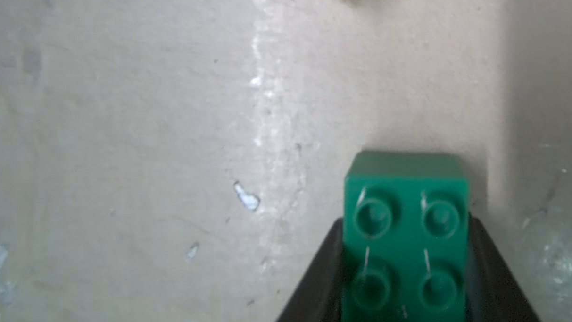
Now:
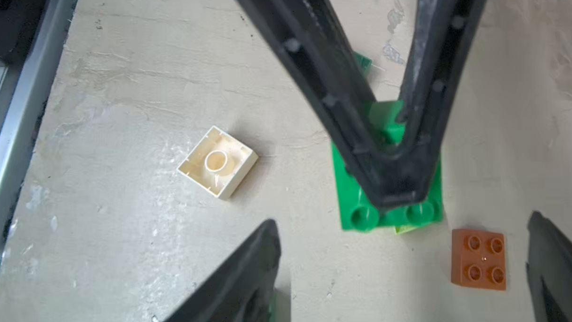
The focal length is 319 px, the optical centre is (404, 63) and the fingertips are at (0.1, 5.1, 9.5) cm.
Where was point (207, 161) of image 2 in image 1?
out of view
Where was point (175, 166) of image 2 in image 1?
out of view
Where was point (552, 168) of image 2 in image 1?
out of view
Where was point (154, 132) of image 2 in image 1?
out of view
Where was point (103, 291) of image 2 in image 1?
[149, 126]
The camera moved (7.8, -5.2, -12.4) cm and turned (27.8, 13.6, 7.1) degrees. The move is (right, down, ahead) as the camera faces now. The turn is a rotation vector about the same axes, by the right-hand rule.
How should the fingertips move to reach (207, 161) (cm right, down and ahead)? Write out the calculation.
Same point in image 1: out of view, so can't triangulate
Depth by eye ≈ 20.3 cm
Right of the camera ≈ -12.6 cm
Down from the camera ≈ 5.8 cm
Offset = (right, down, depth) - fingertips = (-12.6, 5.8, 20.3) - (0.1, 5.1, 9.5) = (-12.7, 0.7, 10.8) cm
Between the fingers? no
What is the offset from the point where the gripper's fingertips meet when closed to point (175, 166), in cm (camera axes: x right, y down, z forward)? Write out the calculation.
Same point in image 1: out of view, so can't triangulate
Depth by eye ≈ 21.5 cm
Right of the camera ≈ -15.5 cm
Down from the camera ≈ 6.5 cm
Offset = (right, down, depth) - fingertips = (-15.5, 6.5, 21.5) - (0.1, 5.1, 9.5) = (-15.6, 1.4, 12.0) cm
Between the fingers? no
